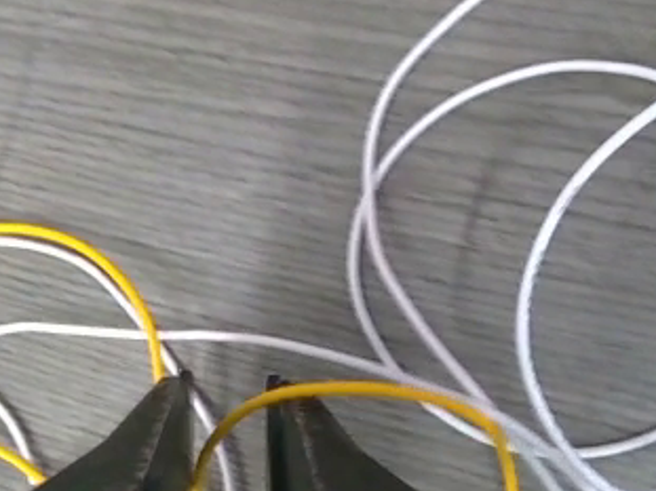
Operator: Let me check the distance from the spot at pixel column 133, row 55 to the spot at pixel column 182, row 156. [inches] Roughly is fine. Just the number.
Robot: 1
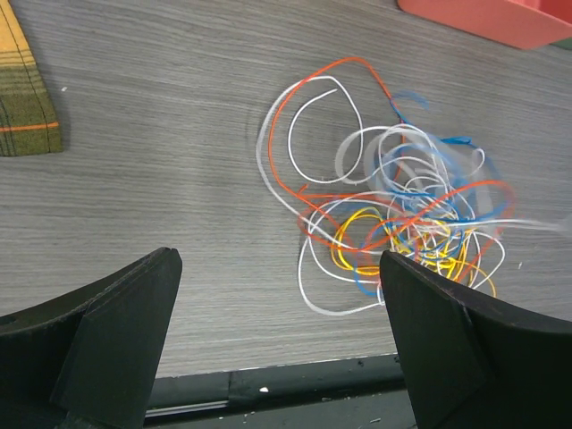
Operator: Let me check the distance from the spot at pixel column 292, row 108 to the spot at pixel column 181, row 93. [inches] Roughly is fine. Just the number.
Robot: 3
